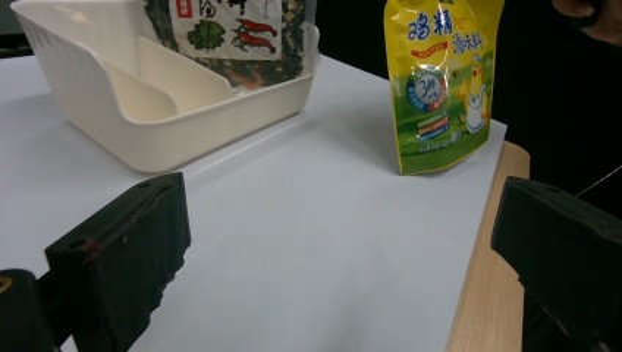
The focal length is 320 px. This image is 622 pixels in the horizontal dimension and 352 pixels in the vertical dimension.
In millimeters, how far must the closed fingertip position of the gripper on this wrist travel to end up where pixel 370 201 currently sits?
164

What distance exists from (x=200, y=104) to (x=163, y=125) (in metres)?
0.08

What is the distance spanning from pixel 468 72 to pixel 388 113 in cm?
13.6

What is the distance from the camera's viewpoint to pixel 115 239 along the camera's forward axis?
60 mm

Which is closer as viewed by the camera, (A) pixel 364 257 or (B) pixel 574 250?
(B) pixel 574 250

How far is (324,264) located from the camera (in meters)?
0.21

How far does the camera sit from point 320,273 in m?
0.20

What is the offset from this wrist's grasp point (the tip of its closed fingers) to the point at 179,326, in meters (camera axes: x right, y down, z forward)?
(-0.076, 0.069, 0.047)

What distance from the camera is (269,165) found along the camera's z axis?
0.939ft

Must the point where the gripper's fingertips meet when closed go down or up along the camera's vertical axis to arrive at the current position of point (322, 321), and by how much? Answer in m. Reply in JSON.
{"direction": "down", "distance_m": 0.074}

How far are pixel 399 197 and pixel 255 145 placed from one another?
5.60 inches

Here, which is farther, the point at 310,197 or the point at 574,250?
the point at 310,197

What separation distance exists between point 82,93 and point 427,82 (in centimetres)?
27.8

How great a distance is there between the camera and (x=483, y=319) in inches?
8.10

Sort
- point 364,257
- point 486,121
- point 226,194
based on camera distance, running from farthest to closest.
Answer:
point 486,121 > point 226,194 > point 364,257

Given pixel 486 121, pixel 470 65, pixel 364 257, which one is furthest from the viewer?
pixel 486 121

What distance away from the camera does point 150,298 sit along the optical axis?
73 mm

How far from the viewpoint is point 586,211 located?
2.70 inches

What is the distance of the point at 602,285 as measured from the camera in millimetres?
61

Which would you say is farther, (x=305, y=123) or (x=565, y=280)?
(x=305, y=123)

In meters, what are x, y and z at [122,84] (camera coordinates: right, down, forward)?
(-0.145, -0.071, 0.243)

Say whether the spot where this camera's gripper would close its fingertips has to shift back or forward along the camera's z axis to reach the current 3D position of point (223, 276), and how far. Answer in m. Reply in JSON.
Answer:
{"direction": "forward", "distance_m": 0.075}

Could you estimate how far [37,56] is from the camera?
0.24 meters

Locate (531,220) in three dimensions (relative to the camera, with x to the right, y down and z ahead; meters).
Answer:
(0.054, 0.011, 0.077)

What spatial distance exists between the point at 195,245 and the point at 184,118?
91mm

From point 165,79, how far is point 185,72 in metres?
0.04

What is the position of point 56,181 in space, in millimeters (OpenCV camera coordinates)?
(-179, 3, 222)
